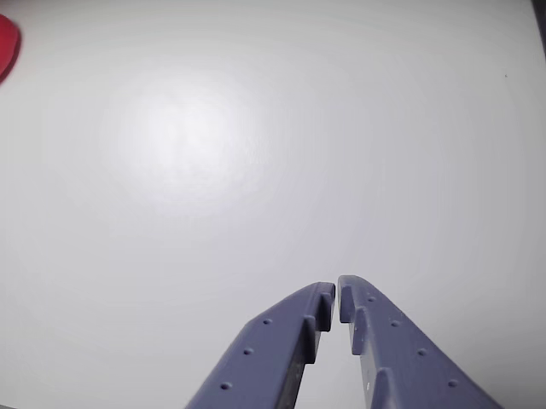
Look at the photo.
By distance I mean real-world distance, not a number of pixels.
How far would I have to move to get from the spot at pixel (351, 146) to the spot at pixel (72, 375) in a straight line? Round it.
About 27 cm, straight-line.
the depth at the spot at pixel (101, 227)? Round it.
30 cm, roughly.
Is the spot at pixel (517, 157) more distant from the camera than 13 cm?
Yes
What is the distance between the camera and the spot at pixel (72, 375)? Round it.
I'd say 29 cm.
